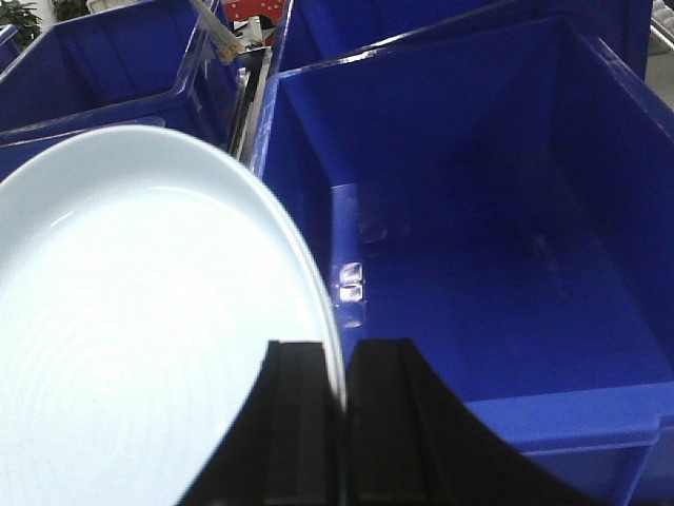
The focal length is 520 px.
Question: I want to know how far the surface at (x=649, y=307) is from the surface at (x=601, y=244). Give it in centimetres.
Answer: 9.9 centimetres

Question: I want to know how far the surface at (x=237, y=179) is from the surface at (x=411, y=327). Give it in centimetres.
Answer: 41.2 centimetres

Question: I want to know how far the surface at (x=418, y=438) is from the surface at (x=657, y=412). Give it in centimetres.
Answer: 21.8 centimetres

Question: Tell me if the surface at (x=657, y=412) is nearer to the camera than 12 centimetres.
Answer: Nope

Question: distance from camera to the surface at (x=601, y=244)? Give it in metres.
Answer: 0.533 metres

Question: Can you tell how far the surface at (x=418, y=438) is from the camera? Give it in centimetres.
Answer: 8.3 centimetres

